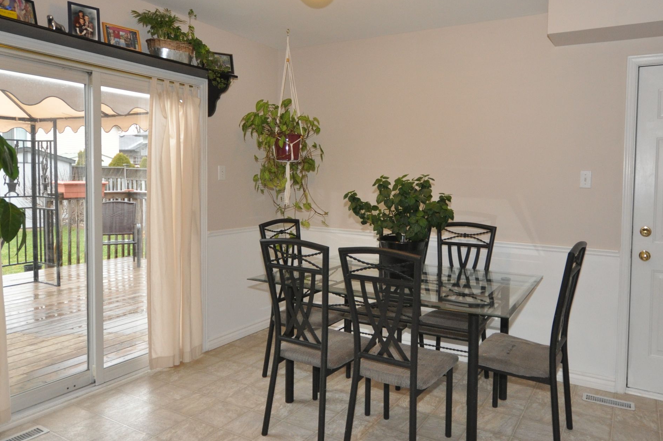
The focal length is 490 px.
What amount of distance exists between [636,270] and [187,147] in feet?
10.5

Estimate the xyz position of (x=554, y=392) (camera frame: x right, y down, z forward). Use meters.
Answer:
(1.08, 0.82, 2.31)

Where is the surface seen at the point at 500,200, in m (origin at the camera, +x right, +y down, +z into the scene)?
(1.26, -0.15, 3.50)

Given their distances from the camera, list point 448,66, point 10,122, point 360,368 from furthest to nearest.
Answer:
point 448,66 > point 10,122 > point 360,368

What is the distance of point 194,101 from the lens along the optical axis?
145 inches

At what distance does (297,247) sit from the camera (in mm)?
3215

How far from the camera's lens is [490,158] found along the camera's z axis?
3.52 m

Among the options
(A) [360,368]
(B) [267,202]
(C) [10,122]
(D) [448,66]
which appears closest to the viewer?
(A) [360,368]

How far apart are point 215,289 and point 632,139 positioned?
3.25 m

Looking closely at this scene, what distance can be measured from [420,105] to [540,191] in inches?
45.2

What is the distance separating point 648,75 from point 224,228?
3.29m

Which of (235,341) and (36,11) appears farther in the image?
(235,341)

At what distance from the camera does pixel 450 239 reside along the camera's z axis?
3.59 m

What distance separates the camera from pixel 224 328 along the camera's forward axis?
4.17 metres

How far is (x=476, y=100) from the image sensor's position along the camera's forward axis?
3.55 meters

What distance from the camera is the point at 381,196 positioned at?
2867 millimetres

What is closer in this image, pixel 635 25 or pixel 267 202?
pixel 635 25

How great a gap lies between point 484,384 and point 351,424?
1.29 metres

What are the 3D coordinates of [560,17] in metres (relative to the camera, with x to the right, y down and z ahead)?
(1.44, -1.28, 2.89)

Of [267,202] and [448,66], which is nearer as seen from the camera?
[448,66]

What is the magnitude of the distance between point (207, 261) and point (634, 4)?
3434mm

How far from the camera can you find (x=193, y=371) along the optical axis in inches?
142

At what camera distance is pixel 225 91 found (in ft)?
13.0
